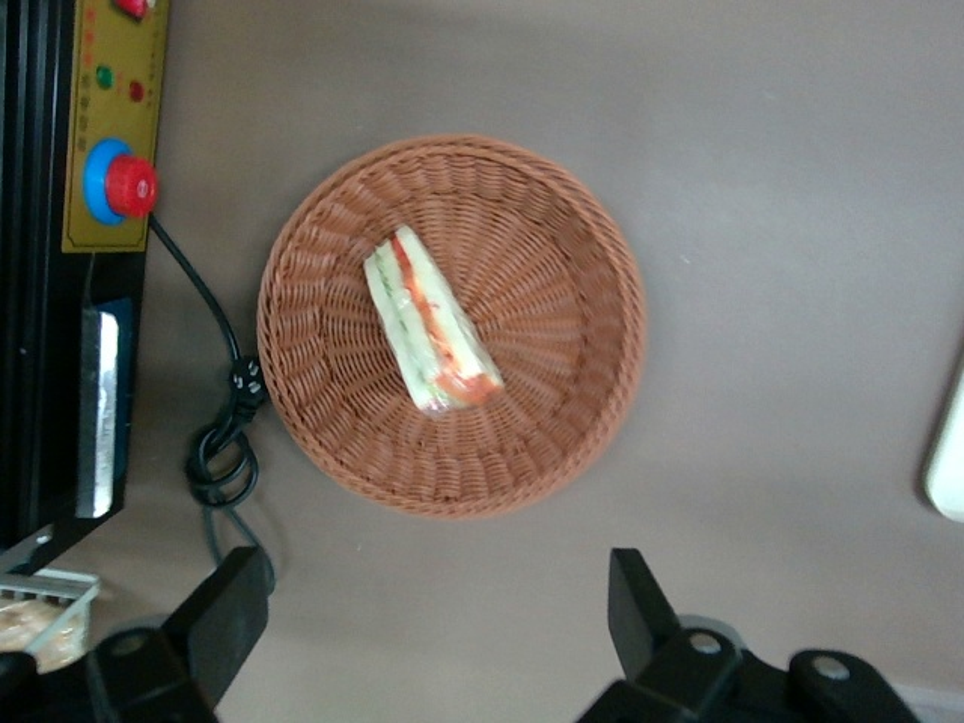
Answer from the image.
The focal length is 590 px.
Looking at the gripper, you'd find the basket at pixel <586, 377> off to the right in this shot.
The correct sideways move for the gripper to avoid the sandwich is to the right.
